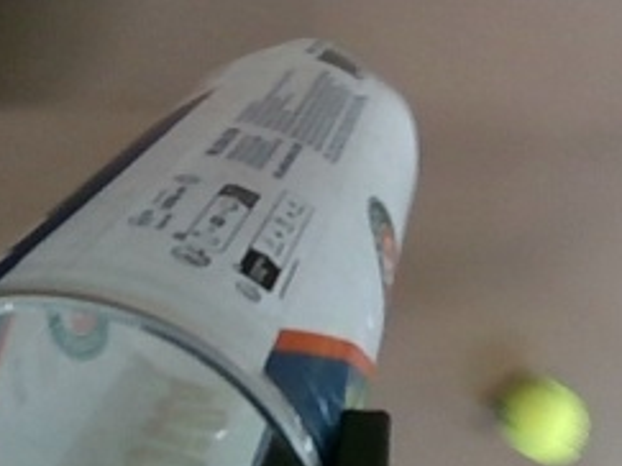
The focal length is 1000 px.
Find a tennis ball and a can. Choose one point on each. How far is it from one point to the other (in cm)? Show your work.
Tennis ball: pixel (541, 413), depth ≈ 83.0 cm
Can: pixel (113, 369), depth ≈ 20.5 cm
Gap in the image plane ≈ 26.1 cm
Depth gap = 83.0 − 20.5 = 62.5 cm
Straight-line distance = √(gap in the image plane² + depth gap²) = √(26.1² + 62.5²) = 67.7 cm
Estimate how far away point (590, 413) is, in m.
1.038
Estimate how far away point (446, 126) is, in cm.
57.3
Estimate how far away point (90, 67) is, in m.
0.389
